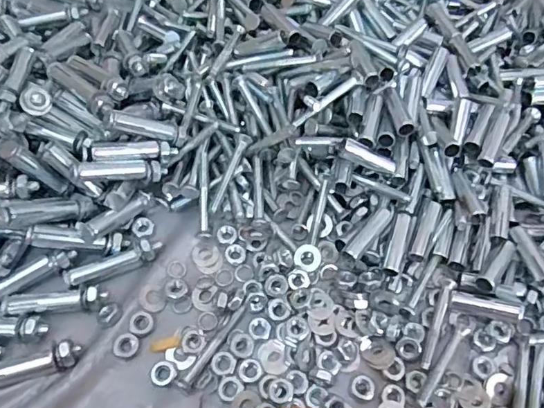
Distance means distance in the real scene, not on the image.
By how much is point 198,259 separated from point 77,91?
5.31 inches

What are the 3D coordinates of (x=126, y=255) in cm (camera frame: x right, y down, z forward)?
(-8.7, 3.1, 30.6)

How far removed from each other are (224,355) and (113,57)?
217 millimetres

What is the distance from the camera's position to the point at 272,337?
0.938ft

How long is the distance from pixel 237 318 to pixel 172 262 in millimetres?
54

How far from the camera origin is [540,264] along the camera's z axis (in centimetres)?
29.3

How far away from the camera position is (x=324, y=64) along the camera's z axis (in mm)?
339

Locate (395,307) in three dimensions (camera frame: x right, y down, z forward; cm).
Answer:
(7.2, 6.0, 29.0)

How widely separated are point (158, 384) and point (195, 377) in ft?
0.063

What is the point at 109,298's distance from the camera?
0.290 meters

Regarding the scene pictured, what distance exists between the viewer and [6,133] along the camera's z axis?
0.304 meters

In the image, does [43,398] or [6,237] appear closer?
[43,398]

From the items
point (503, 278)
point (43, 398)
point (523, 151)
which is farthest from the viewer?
point (523, 151)

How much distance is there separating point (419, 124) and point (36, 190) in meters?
0.241

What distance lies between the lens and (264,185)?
0.336 metres

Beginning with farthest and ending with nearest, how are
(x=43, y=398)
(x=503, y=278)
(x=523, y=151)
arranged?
(x=523, y=151) > (x=503, y=278) > (x=43, y=398)

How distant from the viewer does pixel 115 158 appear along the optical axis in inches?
12.17

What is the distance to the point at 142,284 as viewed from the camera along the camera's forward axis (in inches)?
11.76

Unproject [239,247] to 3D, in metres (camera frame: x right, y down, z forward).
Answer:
(-0.020, 0.027, 0.313)

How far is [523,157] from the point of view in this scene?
34.1 centimetres

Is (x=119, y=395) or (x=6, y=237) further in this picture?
(x=6, y=237)

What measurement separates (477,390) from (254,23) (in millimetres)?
283

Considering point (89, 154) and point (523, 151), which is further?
point (523, 151)
